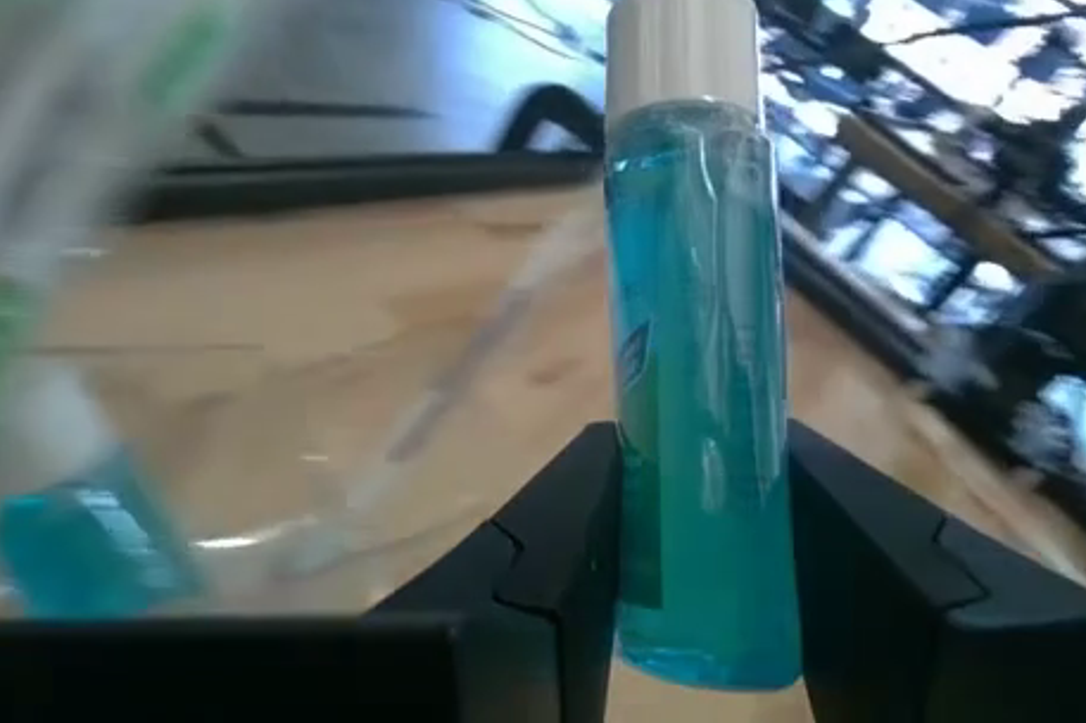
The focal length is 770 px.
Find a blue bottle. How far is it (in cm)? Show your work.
Position in the image: (690, 343)
Opposite edges: (610, 335), (784, 331)
Apparent size = √((784 - 610)² + (335 - 331)²) = 174 px
True size ≈ 2.2 cm
Distance = focal length · true size / apparent size = 770 · 2.2 / 174 = 9.7 cm
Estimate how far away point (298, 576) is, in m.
0.242
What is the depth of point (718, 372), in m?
0.091
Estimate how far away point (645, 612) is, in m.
0.087
